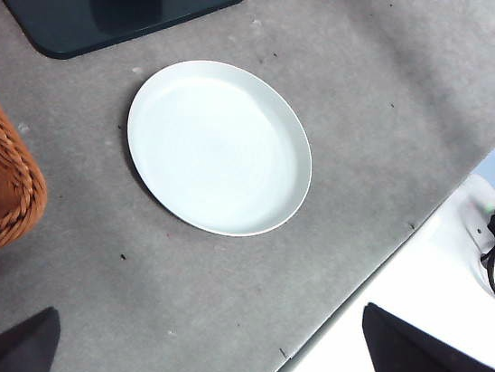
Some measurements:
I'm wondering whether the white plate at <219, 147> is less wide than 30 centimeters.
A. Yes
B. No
A. Yes
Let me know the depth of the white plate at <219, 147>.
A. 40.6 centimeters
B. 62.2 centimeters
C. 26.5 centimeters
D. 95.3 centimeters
A. 40.6 centimeters
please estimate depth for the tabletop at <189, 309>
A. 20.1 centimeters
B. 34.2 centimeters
B. 34.2 centimeters
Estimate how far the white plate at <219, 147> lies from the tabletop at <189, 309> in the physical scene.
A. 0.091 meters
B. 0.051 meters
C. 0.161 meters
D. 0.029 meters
C. 0.161 meters
